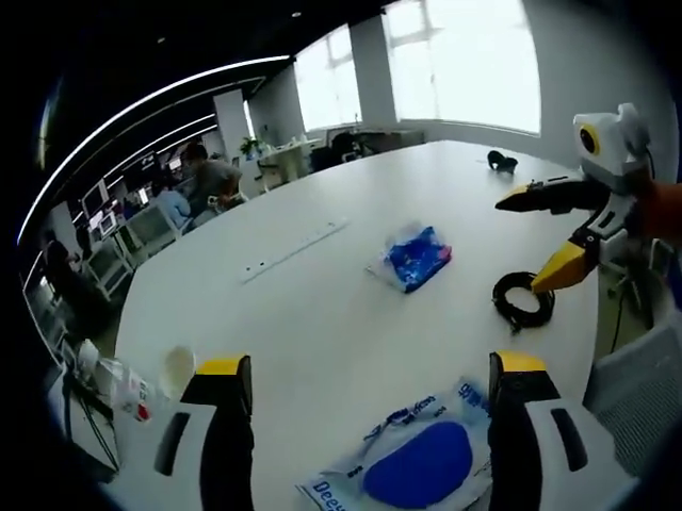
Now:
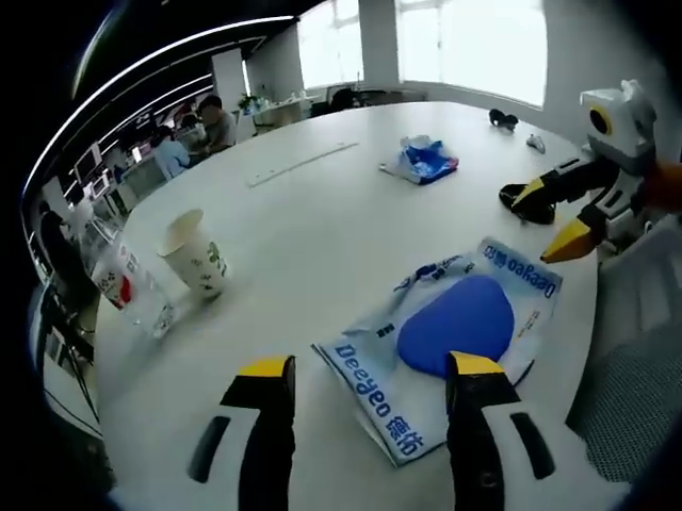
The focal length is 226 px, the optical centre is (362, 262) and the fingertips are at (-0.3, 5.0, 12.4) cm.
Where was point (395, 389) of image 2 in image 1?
out of view
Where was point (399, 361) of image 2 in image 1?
[364, 494]
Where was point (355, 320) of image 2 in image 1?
[330, 464]
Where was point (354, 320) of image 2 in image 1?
[329, 464]
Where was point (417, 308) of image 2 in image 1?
[385, 453]
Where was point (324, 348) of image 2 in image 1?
[304, 486]
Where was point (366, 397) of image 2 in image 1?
out of view
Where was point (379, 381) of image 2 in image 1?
[347, 506]
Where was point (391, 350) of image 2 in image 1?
[358, 486]
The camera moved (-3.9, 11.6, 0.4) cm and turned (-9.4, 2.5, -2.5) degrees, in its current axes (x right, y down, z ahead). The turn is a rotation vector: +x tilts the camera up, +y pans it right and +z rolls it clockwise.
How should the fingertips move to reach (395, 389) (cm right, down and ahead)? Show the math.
Same point in image 1: out of view, so can't triangulate
Estimated depth ≈ 13.4 cm
Right of the camera ≈ 2.2 cm
Down from the camera ≈ 8.5 cm
Offset = (right, down, depth) − fingertips = (2.2, 8.5, 13.4) − (-0.3, 5.0, 12.4) = (2.5, 3.5, 1.0) cm
Would closing now pinch that exact spot? no
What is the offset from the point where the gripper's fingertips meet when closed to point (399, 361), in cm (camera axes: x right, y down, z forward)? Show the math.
Same point in image 1: (364, 494)
Lens distortion: too large to triangulate
Estimated depth ≈ 14.7 cm
Right of the camera ≈ 2.6 cm
Down from the camera ≈ 6.9 cm
Offset = (right, down, depth) − fingertips = (2.6, 6.9, 14.7) − (-0.3, 5.0, 12.4) = (2.9, 1.9, 2.3) cm
Would closing now pinch that exact spot? no
